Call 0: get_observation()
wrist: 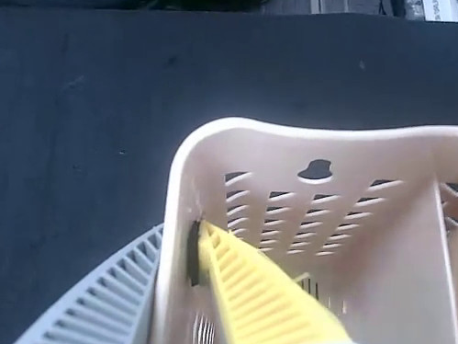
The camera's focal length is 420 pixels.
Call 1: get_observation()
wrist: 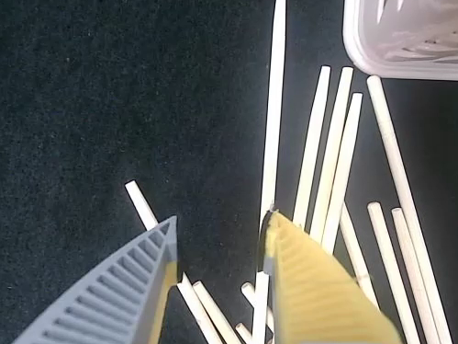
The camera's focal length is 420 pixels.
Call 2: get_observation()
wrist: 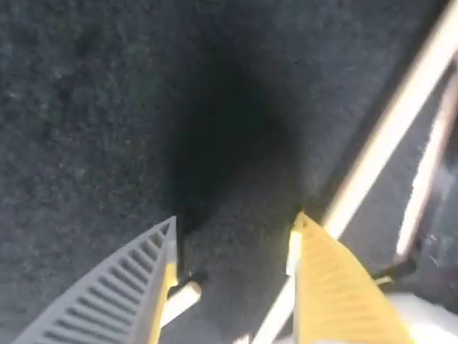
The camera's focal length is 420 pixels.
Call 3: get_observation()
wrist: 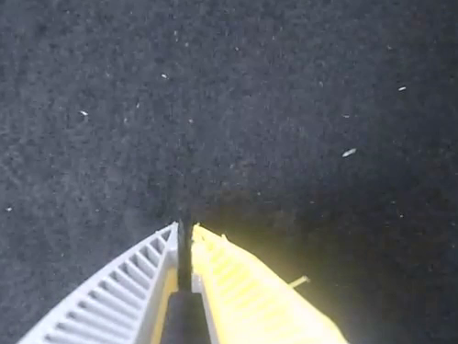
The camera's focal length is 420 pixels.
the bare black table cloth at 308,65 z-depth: 144 mm
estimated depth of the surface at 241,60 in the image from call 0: 264 mm
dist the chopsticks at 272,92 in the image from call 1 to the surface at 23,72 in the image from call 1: 108 mm
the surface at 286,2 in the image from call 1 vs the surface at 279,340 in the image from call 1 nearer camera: the surface at 279,340 in the image from call 1
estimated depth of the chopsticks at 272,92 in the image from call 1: 184 mm
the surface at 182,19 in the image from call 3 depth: 147 mm
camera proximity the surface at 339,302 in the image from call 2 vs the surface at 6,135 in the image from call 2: the surface at 339,302 in the image from call 2
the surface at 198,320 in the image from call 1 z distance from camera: 189 mm
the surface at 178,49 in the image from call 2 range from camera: 115 mm
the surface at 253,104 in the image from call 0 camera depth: 260 mm
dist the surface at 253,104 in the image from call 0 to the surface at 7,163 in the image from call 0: 153 mm
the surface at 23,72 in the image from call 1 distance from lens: 180 mm
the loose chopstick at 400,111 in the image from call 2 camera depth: 132 mm
